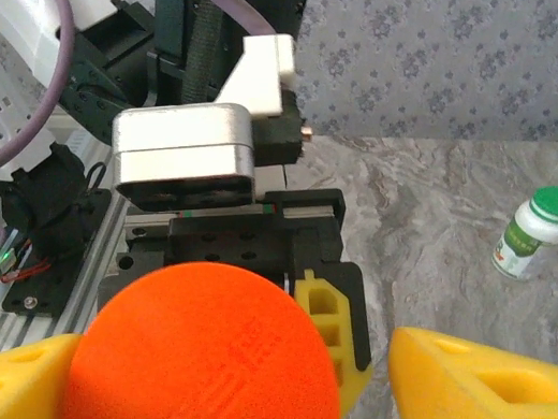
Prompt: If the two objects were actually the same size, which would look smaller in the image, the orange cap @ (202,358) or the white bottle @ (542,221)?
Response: The white bottle

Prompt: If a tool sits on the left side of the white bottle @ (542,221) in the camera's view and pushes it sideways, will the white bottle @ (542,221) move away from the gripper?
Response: Yes

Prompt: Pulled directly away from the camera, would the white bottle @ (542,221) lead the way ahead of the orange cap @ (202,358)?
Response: Yes

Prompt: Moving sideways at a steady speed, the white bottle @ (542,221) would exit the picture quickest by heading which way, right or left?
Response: Right

